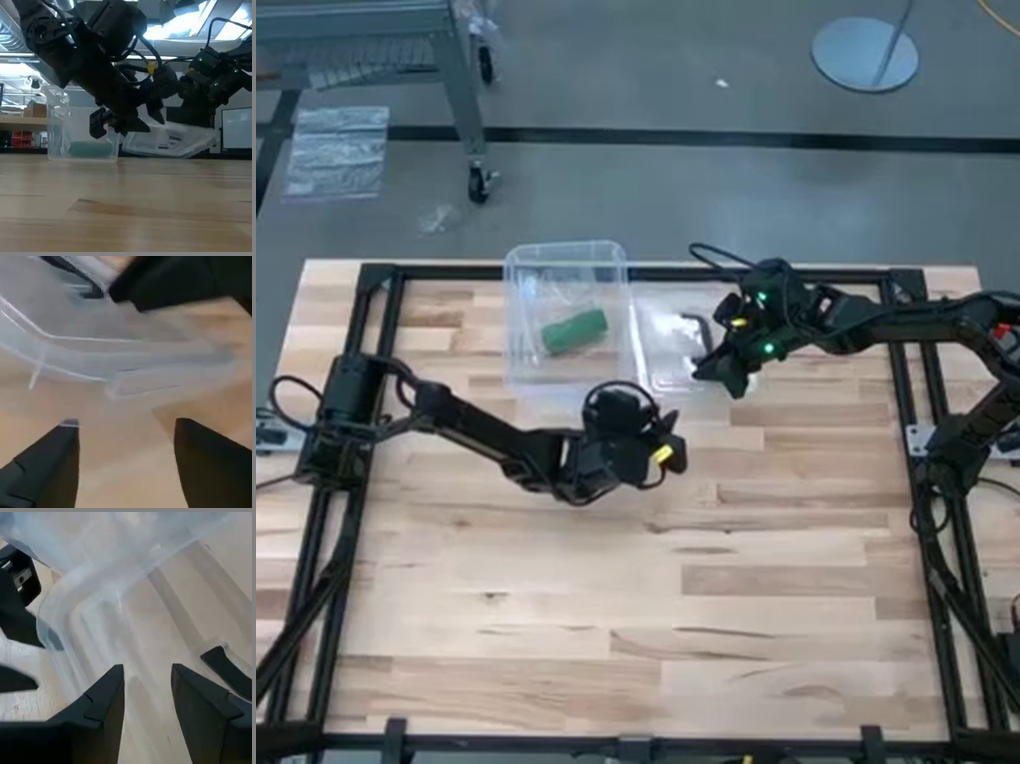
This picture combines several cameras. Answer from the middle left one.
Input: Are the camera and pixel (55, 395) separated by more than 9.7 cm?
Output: yes
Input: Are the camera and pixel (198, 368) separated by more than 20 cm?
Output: yes
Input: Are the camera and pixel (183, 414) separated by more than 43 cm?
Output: no
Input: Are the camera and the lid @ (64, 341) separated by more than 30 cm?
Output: no
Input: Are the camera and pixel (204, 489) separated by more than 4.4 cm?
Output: yes
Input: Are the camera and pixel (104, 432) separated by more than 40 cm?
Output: no
